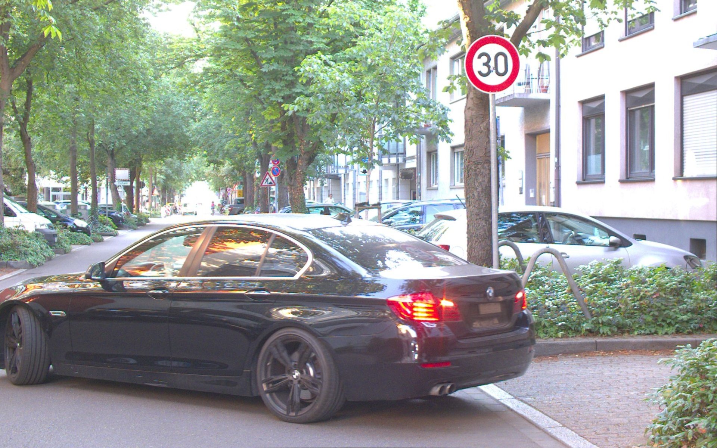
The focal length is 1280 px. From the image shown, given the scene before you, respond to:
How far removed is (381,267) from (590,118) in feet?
72.0

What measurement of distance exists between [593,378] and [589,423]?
7.23ft

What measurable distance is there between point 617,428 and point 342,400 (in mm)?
1871

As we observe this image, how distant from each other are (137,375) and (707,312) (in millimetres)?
6296

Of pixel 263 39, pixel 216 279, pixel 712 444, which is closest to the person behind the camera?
pixel 712 444

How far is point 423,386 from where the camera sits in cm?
836

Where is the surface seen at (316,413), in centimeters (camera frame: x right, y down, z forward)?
(-27, 131, 868)

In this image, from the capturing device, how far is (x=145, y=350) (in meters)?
9.95

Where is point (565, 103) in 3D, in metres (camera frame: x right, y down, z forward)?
(5.33, -2.95, 32.63)

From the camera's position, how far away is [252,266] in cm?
973

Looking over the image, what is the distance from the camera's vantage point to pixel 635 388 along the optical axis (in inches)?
417

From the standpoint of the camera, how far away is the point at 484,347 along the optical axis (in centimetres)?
868

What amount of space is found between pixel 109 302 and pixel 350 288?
2.19 meters

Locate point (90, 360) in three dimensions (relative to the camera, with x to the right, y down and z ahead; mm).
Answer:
(-2099, 1109, 10110)

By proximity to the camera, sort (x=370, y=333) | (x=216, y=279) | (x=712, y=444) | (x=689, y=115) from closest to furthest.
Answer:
1. (x=712, y=444)
2. (x=370, y=333)
3. (x=216, y=279)
4. (x=689, y=115)

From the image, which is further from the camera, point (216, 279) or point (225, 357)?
point (216, 279)

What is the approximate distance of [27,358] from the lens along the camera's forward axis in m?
10.4

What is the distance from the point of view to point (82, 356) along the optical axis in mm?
10240

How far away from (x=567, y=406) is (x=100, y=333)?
12.1 ft

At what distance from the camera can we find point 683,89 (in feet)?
79.7

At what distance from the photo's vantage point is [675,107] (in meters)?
24.7
